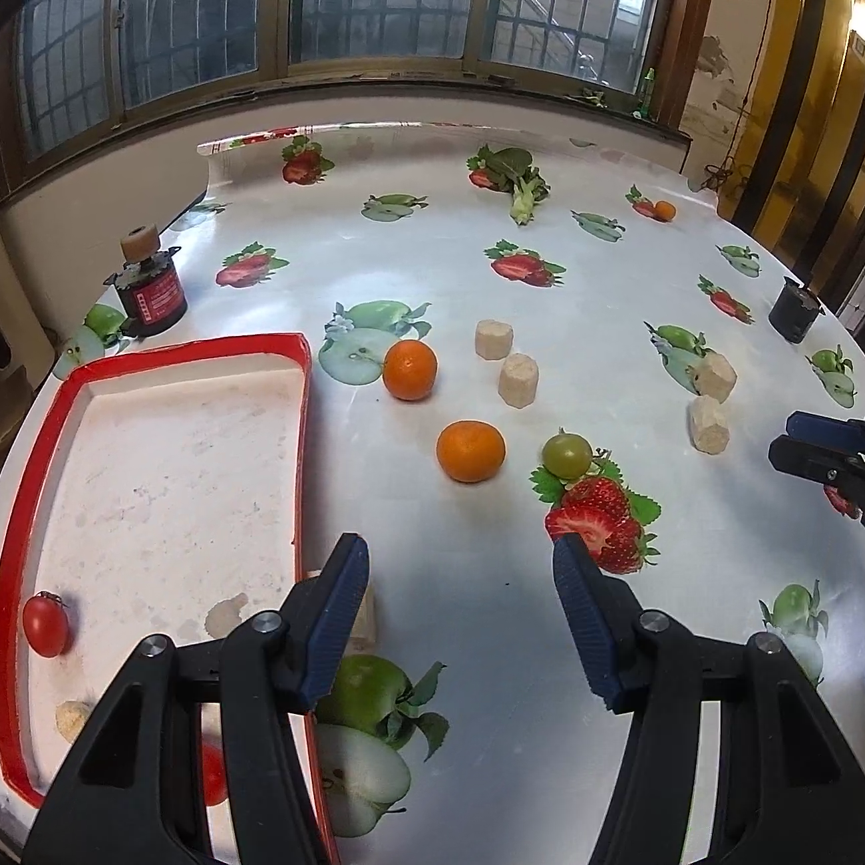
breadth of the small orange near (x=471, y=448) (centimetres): 3.6
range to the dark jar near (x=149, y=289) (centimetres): 24.5
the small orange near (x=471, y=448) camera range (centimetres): 20.5
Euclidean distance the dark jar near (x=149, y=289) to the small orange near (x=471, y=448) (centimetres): 28.8
